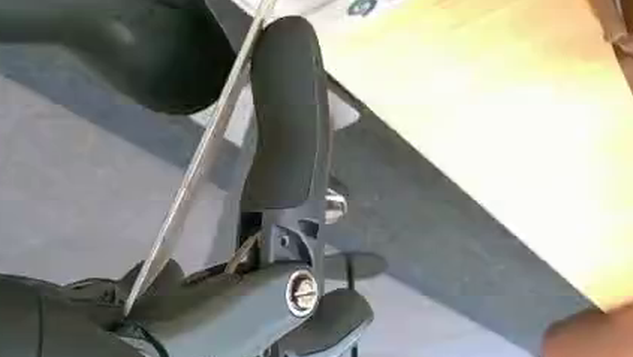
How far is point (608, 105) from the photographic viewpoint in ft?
1.00

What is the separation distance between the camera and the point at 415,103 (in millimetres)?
293

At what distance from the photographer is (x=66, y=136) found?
5.641 ft

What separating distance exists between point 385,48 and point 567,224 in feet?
0.70

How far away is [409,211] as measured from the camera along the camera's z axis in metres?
2.21

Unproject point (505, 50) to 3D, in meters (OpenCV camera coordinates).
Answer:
(0.074, -0.051, 0.267)

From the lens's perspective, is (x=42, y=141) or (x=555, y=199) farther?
(x=42, y=141)

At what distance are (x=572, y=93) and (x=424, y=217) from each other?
77.76 inches

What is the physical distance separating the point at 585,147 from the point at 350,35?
0.490ft

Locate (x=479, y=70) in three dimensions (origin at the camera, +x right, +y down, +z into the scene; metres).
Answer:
(0.066, -0.045, 0.277)

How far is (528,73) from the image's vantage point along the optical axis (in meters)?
0.28

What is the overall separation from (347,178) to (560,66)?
5.568 feet

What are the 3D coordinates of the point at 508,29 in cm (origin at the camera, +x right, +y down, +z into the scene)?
(7.2, -5.7, 25.6)

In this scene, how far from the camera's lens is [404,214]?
7.302ft

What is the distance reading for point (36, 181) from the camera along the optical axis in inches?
76.25

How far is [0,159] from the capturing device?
1809 mm

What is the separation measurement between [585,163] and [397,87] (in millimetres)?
127

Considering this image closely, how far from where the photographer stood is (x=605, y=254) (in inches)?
18.12

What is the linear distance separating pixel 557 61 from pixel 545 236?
17.9 cm
